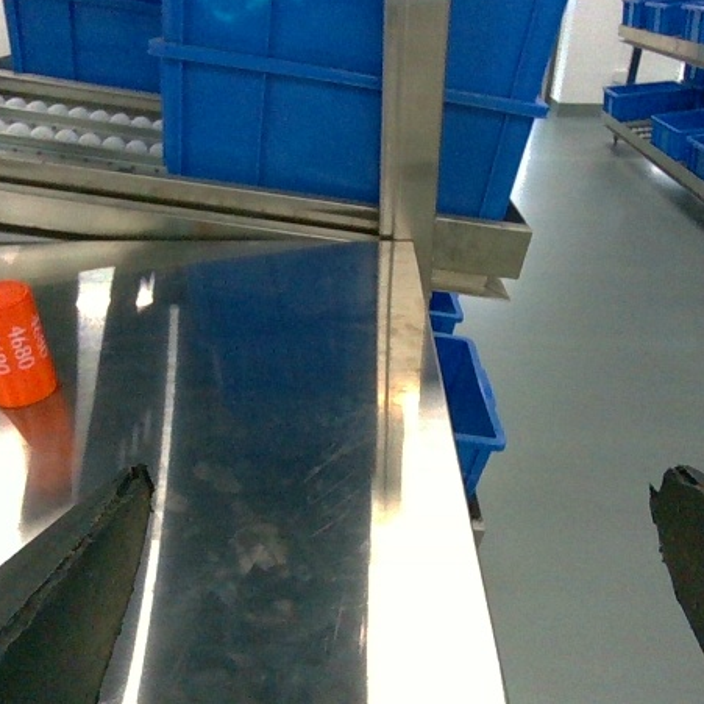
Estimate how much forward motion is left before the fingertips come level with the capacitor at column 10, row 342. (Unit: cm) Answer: 29.7
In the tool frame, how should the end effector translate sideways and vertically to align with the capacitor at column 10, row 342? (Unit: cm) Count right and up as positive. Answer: -24.5, -14.7
